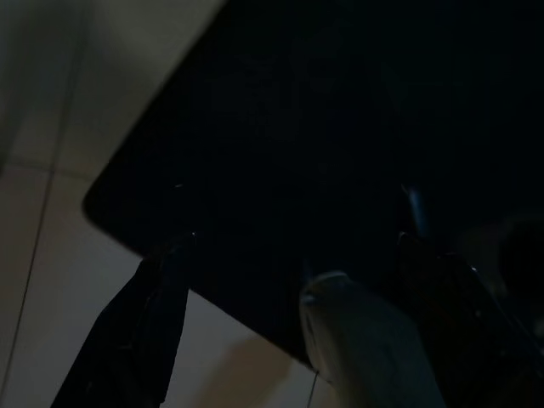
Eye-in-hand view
Along the camera's viewing axis, the spot at pixel x=147, y=313 is 73 millimetres out.
Taking depth into account, the spot at pixel x=171, y=252 and the spot at pixel x=126, y=377 are 31 millimetres apart.
Comparing how far the spot at pixel x=416, y=277 and the spot at pixel x=145, y=327 are from the camera, the farther is the spot at pixel x=416, y=277.
The estimated depth of the spot at pixel x=171, y=252 from the camera is 87 millimetres.
Between the spot at pixel x=147, y=313 and the spot at pixel x=158, y=252, the distance is 21 millimetres.
The spot at pixel x=158, y=252 lies at roughly 90 millimetres from the camera.
The 3D distance between the spot at pixel x=31, y=274 and the spot at pixel x=416, y=277 comes to 740 millimetres.
